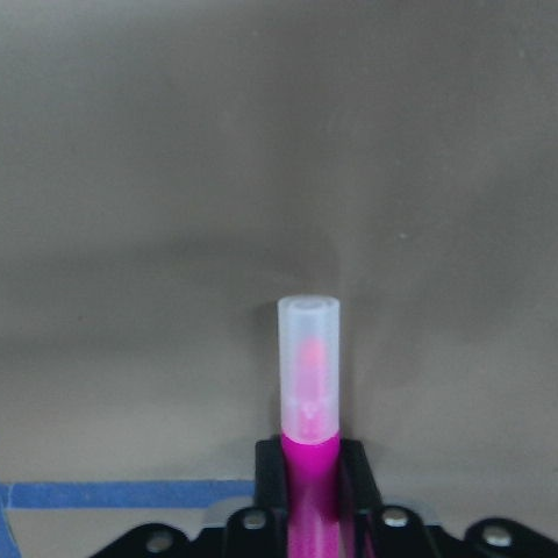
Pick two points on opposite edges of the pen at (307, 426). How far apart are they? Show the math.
True size ≈ 1.5 cm
Endpoints: (281, 426), (338, 426)
Apparent size = 338 - 281 = 57 px
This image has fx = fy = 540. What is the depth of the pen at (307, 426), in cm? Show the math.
Distance = focal length · true size / apparent size = 540 · 1.5 / 57 = 14.2 cm
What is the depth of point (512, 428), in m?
0.147
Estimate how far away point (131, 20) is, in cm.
13.7
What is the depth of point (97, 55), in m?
0.141
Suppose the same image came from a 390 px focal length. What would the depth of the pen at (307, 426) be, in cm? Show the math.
Distance = focal length · true size / apparent size = 390 · 1.5 / 57 = 10.3 cm
